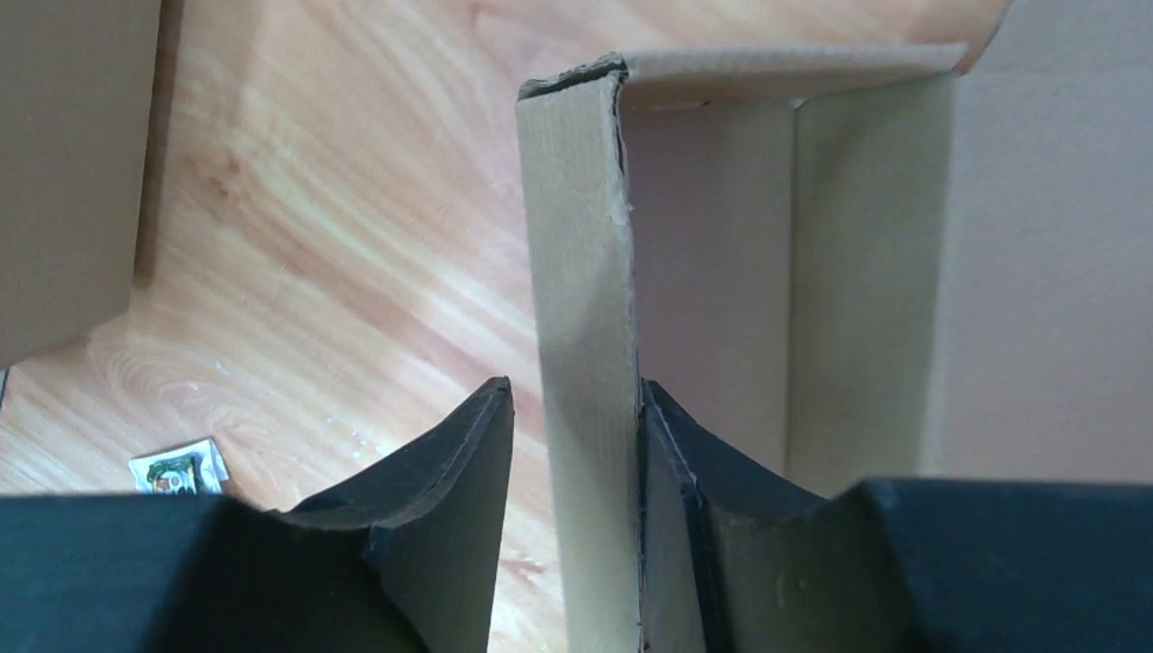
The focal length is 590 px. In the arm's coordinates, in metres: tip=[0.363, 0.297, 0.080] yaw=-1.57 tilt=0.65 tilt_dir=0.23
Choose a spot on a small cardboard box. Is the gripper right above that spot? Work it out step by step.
Small cardboard box: pixel (842, 225)
Spot straight below the gripper: (584, 333)
Offset right in the picture ≈ 0.082 m
Offset up in the picture ≈ 0.039 m
Picture right, in the arm's axes = (cos(yaw), sin(yaw)) = (cos(-1.57), sin(-1.57)) = (0.001, -1.000)
Picture up, in the arm's axes = (-sin(yaw), cos(yaw)) = (1.000, 0.001)
Move = offset right * picture right + offset up * picture up = 0.082 * (0.001, -1.000) + 0.039 * (1.000, 0.001) = (0.039, -0.082) m
Goal = tip + move = (0.363, 0.297) + (0.039, -0.082) = (0.402, 0.215) m
Length of the move = sqrt(0.039^2 + (-0.082)^2) = 0.091 m
Lined up (within 0.02 m)? 0.091 >= 0.02, so no
